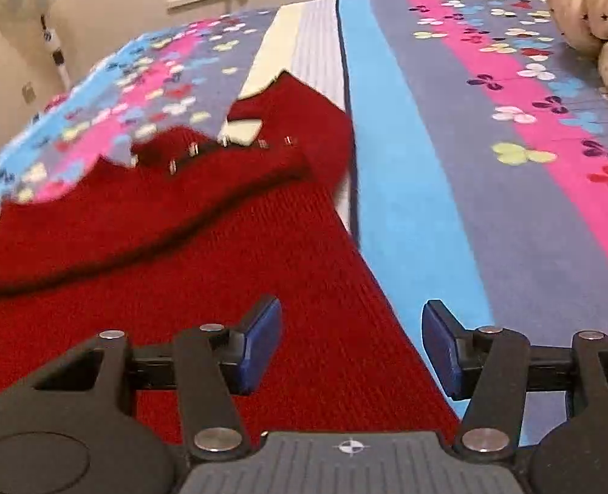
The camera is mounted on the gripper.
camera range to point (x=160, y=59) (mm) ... 1147
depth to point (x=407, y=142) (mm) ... 561
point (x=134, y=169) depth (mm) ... 577
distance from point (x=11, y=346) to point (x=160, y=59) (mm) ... 989
